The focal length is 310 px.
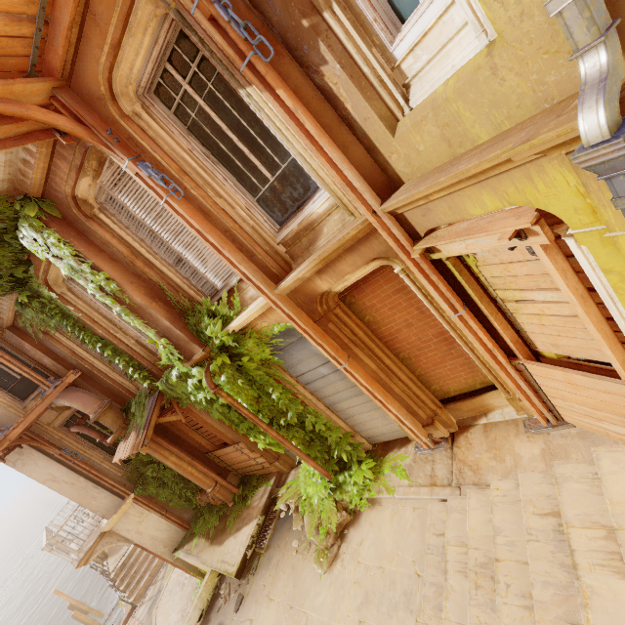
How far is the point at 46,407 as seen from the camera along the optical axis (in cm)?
962

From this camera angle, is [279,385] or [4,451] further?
[4,451]

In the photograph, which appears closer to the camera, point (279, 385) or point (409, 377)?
point (409, 377)

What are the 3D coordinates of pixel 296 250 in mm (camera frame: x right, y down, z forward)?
(-260, -1001, 5043)

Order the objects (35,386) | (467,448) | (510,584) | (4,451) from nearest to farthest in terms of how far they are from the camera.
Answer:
1. (510,584)
2. (467,448)
3. (4,451)
4. (35,386)

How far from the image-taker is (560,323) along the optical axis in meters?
3.72

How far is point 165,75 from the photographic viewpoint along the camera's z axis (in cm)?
419

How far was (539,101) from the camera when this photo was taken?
216 centimetres

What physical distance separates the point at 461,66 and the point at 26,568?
377ft

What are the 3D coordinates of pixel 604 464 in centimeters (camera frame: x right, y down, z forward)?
(304, 158, 326)

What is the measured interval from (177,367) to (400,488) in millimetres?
5521

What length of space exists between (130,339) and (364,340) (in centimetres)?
600

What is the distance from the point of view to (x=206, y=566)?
8977 millimetres

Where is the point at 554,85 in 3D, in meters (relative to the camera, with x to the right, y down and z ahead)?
(1.58, -1.48, 2.04)

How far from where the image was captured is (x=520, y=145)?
2.03 m

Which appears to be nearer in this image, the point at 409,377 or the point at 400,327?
the point at 400,327

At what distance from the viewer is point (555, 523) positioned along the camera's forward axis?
11.7ft

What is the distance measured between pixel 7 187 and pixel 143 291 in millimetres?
2667

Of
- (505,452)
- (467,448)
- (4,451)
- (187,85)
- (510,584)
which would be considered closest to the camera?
(510,584)

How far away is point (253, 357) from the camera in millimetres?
6492

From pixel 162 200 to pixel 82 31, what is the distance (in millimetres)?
1987

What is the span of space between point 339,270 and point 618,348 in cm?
332

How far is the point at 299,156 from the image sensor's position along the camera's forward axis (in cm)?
404
